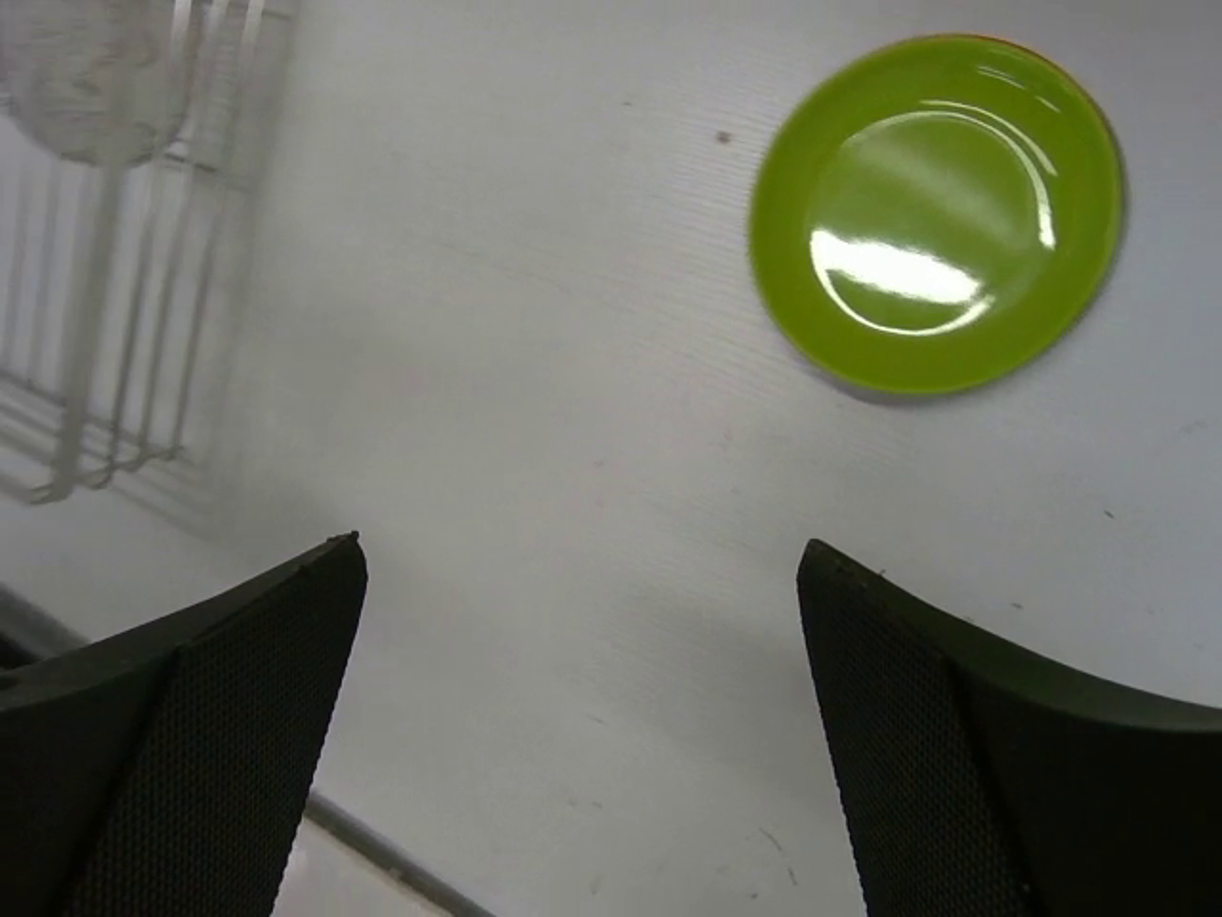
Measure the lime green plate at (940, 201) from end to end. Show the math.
True size: about 15.0 cm
Edge pixels: (836, 77), (1036, 352)
Apparent size = sqrt((1036 - 836)^2 + (352 - 77)^2) = 340 px
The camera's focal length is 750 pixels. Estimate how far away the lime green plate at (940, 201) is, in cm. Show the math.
Depth = focal length * true size / apparent size = 750 * 15.0 / 340 = 33.1 cm
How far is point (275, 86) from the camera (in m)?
0.47
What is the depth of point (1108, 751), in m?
0.06
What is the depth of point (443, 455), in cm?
45.3
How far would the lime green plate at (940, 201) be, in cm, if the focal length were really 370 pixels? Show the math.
Depth = focal length * true size / apparent size = 370 * 15.0 / 340 = 16.3 cm
